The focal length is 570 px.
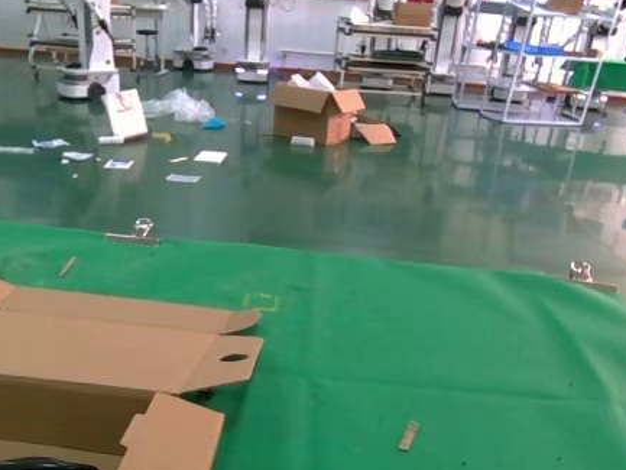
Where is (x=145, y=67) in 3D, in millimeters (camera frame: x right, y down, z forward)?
(-1703, -1700, 5686)

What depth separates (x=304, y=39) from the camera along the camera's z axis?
5.681 meters

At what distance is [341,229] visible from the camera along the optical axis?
2.809m

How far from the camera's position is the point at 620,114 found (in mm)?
5571

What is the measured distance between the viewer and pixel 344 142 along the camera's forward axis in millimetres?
4188

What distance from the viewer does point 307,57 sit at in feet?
18.799

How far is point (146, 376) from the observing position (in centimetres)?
41.9

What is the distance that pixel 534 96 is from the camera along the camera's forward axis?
545.8 cm

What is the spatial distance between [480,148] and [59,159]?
9.586ft

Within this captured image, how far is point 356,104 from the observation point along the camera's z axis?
416.2 cm

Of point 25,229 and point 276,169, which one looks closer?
point 25,229

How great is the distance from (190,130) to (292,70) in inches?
78.19

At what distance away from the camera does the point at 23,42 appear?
562.5 cm

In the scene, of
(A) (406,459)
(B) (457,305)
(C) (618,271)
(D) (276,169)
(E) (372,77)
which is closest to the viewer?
(A) (406,459)

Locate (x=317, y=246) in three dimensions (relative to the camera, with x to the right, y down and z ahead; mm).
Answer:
(16, 54, 2600)

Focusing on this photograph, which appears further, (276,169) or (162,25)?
(162,25)

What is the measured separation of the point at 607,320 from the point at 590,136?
469.4cm

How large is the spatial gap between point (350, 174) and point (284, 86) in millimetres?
1009

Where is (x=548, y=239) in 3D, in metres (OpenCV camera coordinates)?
(1.168, 0.023, 2.887)

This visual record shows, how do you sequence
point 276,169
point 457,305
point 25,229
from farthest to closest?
point 276,169
point 25,229
point 457,305

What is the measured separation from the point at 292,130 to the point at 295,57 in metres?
1.897

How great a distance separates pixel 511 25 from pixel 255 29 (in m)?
2.343

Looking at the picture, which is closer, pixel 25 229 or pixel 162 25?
pixel 25 229
